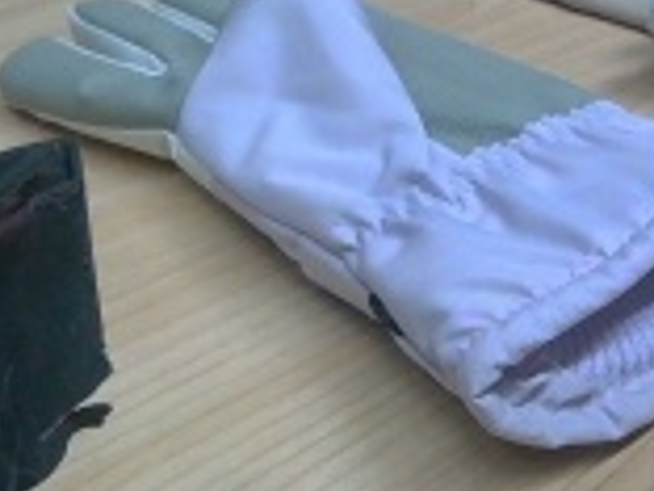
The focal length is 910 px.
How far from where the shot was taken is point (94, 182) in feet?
0.891

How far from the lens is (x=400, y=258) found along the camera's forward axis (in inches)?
6.99

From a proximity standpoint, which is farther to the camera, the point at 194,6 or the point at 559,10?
the point at 559,10

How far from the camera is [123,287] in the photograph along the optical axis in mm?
228

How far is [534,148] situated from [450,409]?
65 mm

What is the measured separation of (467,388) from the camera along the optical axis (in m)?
0.152

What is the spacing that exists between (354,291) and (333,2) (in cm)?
8.8

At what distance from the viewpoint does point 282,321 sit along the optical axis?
0.697ft

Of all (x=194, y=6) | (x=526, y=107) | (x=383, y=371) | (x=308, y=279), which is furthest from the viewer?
(x=194, y=6)

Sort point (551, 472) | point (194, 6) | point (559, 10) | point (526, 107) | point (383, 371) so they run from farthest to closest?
point (559, 10), point (194, 6), point (526, 107), point (383, 371), point (551, 472)

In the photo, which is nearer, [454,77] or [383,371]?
[383,371]

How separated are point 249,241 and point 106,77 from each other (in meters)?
0.076

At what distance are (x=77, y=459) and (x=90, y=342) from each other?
97mm

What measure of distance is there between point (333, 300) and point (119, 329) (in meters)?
0.048

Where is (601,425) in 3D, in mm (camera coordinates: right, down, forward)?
(51, 33, 167)

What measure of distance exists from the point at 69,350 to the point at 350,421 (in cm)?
10.2

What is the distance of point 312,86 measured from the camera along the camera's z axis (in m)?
0.229

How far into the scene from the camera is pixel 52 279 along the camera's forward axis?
8.7 centimetres

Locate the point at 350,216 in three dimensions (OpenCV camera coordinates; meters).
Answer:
(0.005, -0.006, 0.195)

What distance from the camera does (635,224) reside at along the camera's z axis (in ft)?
0.570

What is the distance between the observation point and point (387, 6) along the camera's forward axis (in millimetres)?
380

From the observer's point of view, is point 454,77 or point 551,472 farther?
point 454,77

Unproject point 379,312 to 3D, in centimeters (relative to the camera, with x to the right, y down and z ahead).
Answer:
(1.1, 1.3, 18.0)
